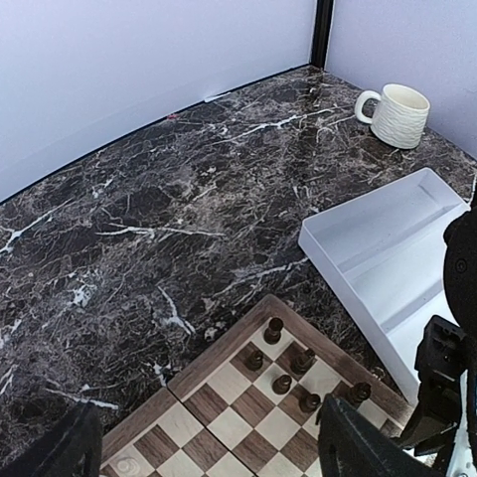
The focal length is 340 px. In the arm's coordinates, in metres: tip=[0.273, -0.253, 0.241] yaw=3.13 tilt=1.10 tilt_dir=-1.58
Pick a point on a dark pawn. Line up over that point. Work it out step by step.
Dark pawn: pixel (275, 325)
Going straight down, the gripper lands at: (214, 455)
Gap right in the picture ≈ 0.059 m
Gap up in the picture ≈ 0.115 m
Picture right, in the arm's axes = (cos(yaw), sin(yaw)) = (cos(3.13), sin(3.13)) = (-1.000, 0.012)
Picture up, in the arm's axes = (-sin(yaw), cos(yaw)) = (-0.012, -1.000)
Move = gap right × picture right + gap up × picture up = 0.059 × (-1.000, 0.012) + 0.115 × (-0.012, -1.000) = (-0.060, -0.114) m
Target = tip + move = (0.273, -0.253) + (-0.060, -0.114) = (0.213, -0.367) m
Length of the move = √((-0.060)² + (-0.114)²) = 0.129 m
Lined up already (within 0.02 m)? 0.129 ≥ 0.02, so no
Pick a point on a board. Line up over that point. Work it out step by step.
Board: pixel (218, 421)
Going straight down, the gripper lands at: (214, 455)
Gap right in the picture ≈ 0.003 m
Gap up in the picture ≈ 0.031 m
Picture right, in the arm's axes = (cos(yaw), sin(yaw)) = (cos(3.13), sin(3.13)) = (-1.000, 0.012)
Picture up, in the arm's axes = (-sin(yaw), cos(yaw)) = (-0.012, -1.000)
Move = gap right × picture right + gap up × picture up = 0.003 × (-1.000, 0.012) + 0.031 × (-0.012, -1.000) = (-0.003, -0.031) m
Target = tip + move = (0.273, -0.253) + (-0.003, -0.031) = (0.270, -0.284) m
Length of the move = √((-0.003)² + (-0.031)²) = 0.031 m
Lined up already (within 0.02 m)? 0.031 ≥ 0.02, so no
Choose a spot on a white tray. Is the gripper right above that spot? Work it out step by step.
White tray: pixel (375, 245)
Going straight down, the gripper lands at: (214, 455)
Gap right in the picture ≈ 0.212 m
Gap up in the picture ≈ 0.228 m
Picture right, in the arm's axes = (cos(yaw), sin(yaw)) = (cos(3.13), sin(3.13)) = (-1.000, 0.012)
Picture up, in the arm's axes = (-sin(yaw), cos(yaw)) = (-0.012, -1.000)
Move = gap right × picture right + gap up × picture up = 0.212 × (-1.000, 0.012) + 0.228 × (-0.012, -1.000) = (-0.215, -0.225) m
Target = tip + move = (0.273, -0.253) + (-0.215, -0.225) = (0.058, -0.478) m
Length of the move = √((-0.215)² + (-0.225)²) = 0.311 m
Lined up (within 0.02 m)? 0.311 ≥ 0.02, so no
